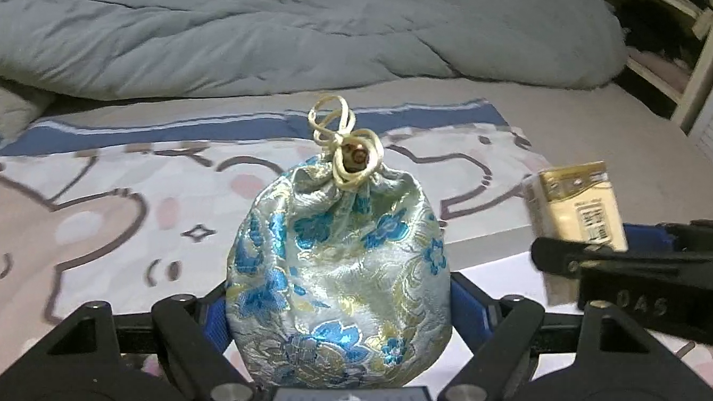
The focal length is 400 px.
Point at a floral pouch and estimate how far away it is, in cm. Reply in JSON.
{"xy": [339, 289], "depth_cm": 11.4}
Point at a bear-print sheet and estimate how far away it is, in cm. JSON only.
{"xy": [25, 238], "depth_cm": 36.0}
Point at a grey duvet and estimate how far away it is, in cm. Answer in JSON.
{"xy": [97, 12], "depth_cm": 57.2}
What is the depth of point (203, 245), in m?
0.410
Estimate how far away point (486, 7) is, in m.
0.956
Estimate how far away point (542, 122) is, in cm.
78.1
